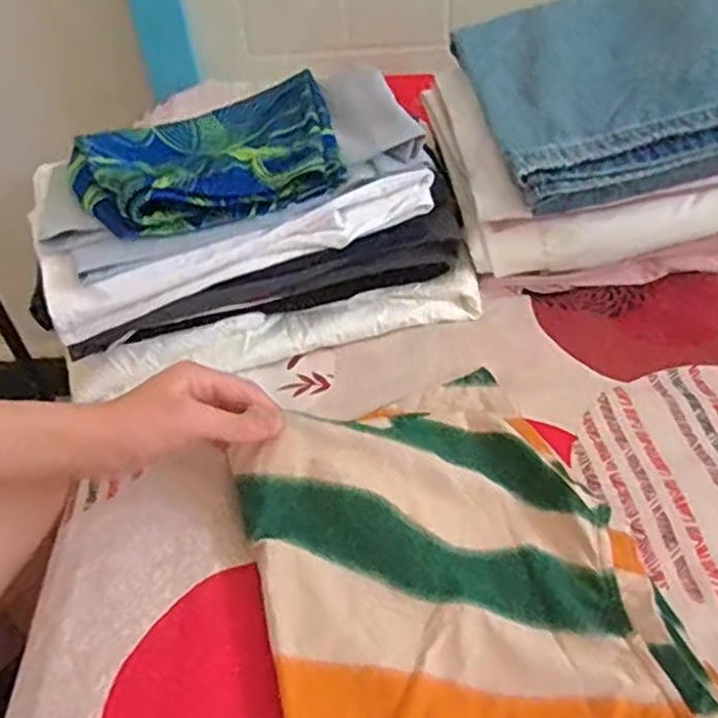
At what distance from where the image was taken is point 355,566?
1.547 ft

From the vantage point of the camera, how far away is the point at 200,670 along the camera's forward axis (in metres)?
0.432

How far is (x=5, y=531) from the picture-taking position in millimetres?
496

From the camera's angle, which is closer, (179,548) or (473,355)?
(179,548)

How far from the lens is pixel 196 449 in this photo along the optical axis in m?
0.560

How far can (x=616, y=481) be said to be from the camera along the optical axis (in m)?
0.510

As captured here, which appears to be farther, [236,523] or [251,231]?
[251,231]

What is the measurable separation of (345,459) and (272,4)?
66.3cm

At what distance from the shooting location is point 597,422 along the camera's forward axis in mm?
555

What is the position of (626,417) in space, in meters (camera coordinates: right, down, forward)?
(0.216, 0.047, 0.557)

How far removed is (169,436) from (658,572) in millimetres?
336

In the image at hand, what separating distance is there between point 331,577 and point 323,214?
0.969 feet

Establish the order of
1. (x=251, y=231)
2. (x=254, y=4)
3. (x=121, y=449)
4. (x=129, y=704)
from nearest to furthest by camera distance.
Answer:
(x=129, y=704)
(x=121, y=449)
(x=251, y=231)
(x=254, y=4)

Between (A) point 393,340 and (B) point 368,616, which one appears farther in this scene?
(A) point 393,340

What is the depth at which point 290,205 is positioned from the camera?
60.1 cm

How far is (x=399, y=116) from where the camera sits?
60.6 centimetres

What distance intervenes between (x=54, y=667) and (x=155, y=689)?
0.070 metres

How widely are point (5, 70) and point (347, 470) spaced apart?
1.490 metres

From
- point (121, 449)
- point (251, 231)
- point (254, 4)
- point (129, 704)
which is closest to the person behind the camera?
point (129, 704)

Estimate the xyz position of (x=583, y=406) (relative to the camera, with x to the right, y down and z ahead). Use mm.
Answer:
(184, 39, 569)

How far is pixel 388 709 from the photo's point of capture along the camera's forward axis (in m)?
0.401

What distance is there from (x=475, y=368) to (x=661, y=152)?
9.19 inches

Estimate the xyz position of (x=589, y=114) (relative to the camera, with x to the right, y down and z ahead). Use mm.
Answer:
(198, -209, 600)
